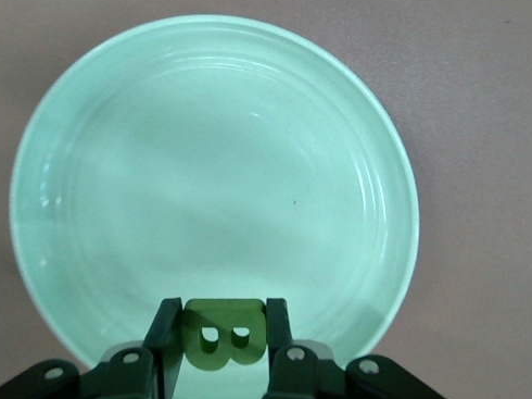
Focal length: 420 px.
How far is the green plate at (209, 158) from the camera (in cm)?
20.2
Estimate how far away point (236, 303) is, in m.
0.148
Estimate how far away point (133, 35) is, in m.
0.191
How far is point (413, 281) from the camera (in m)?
0.221
